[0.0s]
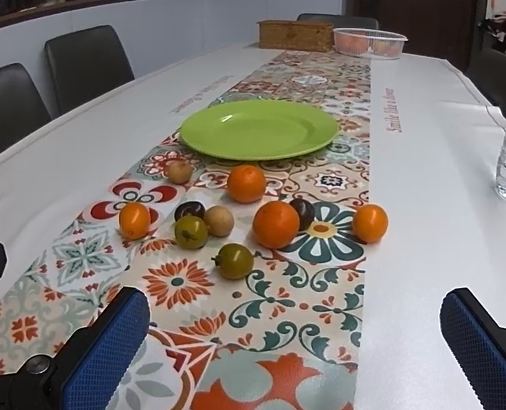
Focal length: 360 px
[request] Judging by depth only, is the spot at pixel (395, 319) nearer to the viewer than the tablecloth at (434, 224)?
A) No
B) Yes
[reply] B) Yes
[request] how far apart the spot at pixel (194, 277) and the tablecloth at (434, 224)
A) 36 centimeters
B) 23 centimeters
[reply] B) 23 centimeters
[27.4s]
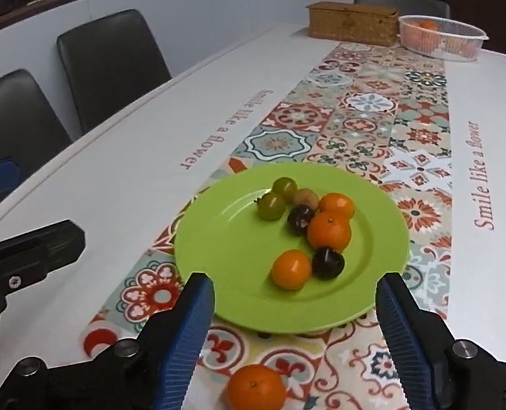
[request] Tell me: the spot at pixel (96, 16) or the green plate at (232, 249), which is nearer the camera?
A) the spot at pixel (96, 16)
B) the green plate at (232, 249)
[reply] B) the green plate at (232, 249)
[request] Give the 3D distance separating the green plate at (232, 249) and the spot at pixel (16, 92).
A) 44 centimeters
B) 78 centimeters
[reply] B) 78 centimeters
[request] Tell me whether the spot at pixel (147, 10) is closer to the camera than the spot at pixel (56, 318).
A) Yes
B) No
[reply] B) No
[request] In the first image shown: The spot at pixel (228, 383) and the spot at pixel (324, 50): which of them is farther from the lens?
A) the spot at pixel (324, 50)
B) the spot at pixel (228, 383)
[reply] A) the spot at pixel (324, 50)
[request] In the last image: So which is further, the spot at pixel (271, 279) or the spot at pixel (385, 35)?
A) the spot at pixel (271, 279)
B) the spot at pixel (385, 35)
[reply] B) the spot at pixel (385, 35)
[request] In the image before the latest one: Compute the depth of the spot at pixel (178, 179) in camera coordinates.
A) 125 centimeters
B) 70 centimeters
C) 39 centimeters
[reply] C) 39 centimeters
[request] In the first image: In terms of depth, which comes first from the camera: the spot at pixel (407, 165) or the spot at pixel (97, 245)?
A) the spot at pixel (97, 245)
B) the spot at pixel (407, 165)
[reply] A) the spot at pixel (97, 245)
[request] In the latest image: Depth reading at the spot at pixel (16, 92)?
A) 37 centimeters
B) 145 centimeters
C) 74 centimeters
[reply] C) 74 centimeters
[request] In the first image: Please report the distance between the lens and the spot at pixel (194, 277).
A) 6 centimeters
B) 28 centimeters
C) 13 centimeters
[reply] B) 28 centimeters
